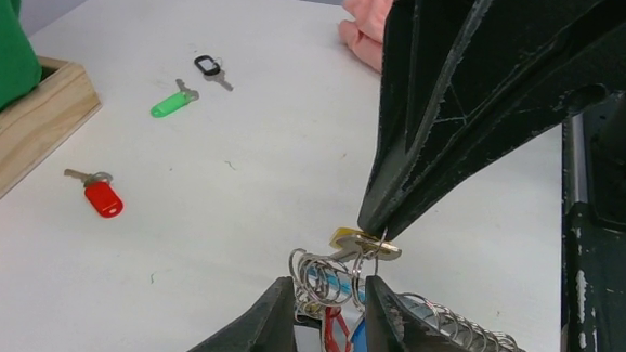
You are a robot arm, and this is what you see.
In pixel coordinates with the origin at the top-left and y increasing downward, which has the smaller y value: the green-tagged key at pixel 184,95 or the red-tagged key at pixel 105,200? The green-tagged key.
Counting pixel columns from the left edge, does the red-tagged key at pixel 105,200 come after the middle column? No.
